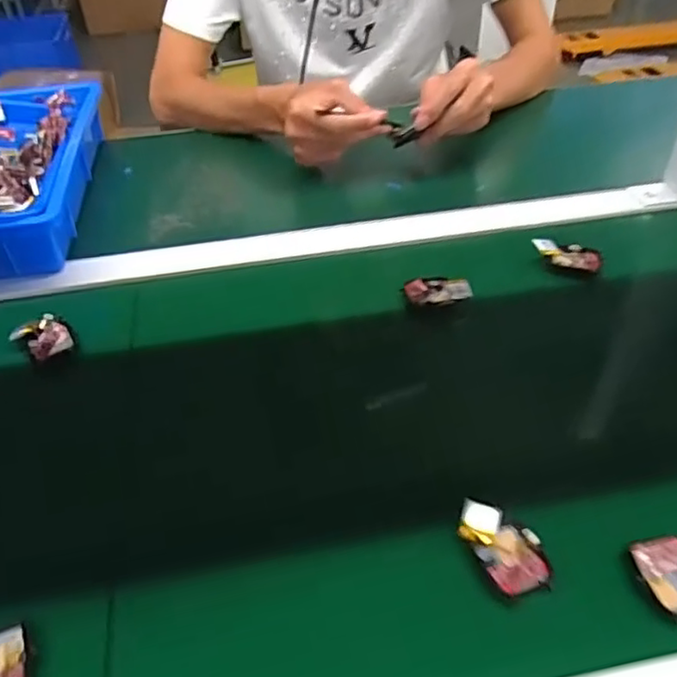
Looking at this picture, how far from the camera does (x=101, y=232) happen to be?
68.1 cm

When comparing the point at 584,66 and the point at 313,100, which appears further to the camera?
the point at 584,66

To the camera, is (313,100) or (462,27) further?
(462,27)

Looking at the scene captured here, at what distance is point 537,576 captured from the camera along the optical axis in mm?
345

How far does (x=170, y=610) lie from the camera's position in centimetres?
56.0

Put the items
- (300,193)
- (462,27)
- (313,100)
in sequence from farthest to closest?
(462,27) > (300,193) > (313,100)

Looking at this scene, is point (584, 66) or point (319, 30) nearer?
point (319, 30)

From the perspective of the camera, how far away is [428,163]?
79.5 cm

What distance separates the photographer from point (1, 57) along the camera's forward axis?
2.170 meters

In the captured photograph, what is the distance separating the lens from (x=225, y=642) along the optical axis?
574mm

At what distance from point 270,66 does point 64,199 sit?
0.445 m

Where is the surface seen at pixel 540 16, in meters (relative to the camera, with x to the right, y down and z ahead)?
(0.268, -0.427, 0.835)

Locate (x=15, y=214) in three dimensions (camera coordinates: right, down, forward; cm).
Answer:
(-27.7, -10.6, 53.8)

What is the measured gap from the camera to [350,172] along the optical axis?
30.84 inches

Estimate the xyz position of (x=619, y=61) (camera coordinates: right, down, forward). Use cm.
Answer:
(107.8, -106.2, 240.9)

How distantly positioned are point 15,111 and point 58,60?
6.029ft

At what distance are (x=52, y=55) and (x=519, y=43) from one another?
202.9 cm

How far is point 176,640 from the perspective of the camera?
0.553 metres

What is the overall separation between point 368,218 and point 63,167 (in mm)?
337

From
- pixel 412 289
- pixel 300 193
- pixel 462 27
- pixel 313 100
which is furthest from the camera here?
pixel 462 27

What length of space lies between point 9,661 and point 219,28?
2.533 feet

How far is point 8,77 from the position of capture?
207.2 centimetres

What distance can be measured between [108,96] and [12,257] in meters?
1.869
